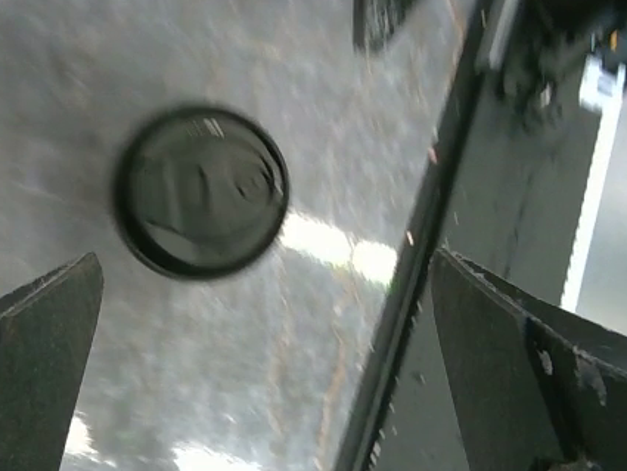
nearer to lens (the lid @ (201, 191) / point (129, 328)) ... lid @ (201, 191)
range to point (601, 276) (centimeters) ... 48.0
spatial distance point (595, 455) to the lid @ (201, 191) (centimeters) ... 21.4
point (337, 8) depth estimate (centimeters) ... 42.2
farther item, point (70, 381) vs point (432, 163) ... point (432, 163)
